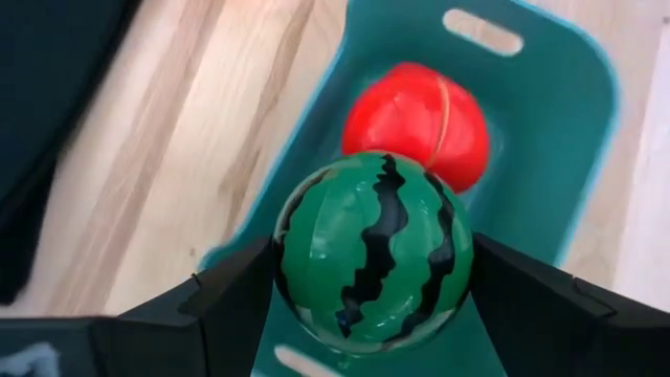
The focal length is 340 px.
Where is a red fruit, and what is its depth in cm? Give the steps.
Location: (419, 115)
Edges: (356, 100), (489, 146)
Span in the image = sqrt((489 - 356)^2 + (146 - 100)^2) = 141 px
True span ≈ 5.2 cm
Depth = focal length * true span / span in the image = 340 * 5.2 / 141 = 12.5 cm
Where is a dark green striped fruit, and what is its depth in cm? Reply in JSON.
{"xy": [372, 251], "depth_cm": 7.7}
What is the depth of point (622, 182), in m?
0.170
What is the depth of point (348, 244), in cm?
7.8
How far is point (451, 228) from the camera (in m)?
0.082
